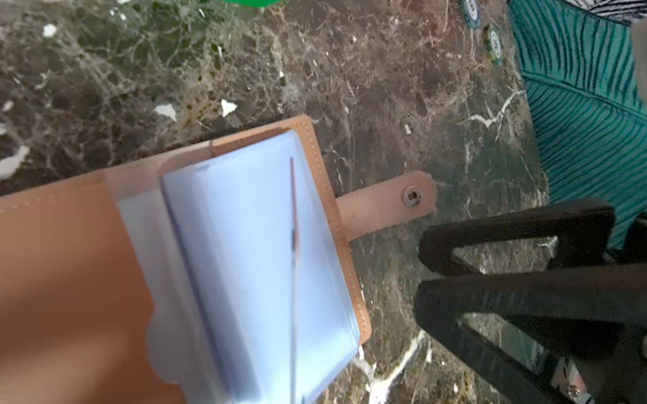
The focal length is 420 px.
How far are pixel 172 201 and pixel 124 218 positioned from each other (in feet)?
0.06

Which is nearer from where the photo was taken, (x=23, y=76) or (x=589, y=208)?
(x=23, y=76)

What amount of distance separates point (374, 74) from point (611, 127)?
44.3 centimetres

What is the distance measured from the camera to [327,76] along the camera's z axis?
222mm

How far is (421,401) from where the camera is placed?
9.92 inches

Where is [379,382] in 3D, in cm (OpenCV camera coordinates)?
(2.7, 8.6, 22.2)

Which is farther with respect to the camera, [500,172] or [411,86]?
[500,172]

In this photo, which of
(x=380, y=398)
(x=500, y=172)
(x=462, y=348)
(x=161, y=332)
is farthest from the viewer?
(x=500, y=172)

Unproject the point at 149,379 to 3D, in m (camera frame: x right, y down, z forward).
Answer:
(-0.050, 0.047, 0.119)

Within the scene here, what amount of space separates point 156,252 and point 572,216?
16.7 cm

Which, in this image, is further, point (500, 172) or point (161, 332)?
point (500, 172)

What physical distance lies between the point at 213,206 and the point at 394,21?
20.5 centimetres

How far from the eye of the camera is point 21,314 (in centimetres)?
9.5

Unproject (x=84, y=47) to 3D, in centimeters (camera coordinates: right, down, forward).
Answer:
(-7.4, -4.5, 12.5)

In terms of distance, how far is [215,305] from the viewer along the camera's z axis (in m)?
0.14

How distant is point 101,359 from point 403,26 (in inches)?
10.65

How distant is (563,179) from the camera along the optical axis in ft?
1.98

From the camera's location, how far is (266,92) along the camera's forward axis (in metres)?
0.19

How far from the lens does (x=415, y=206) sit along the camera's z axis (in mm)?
219

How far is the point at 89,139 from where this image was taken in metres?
0.12

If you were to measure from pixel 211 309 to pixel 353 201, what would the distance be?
97 millimetres

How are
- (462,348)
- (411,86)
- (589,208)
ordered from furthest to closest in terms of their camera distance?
(411,86)
(589,208)
(462,348)

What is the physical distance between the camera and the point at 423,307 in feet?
0.50
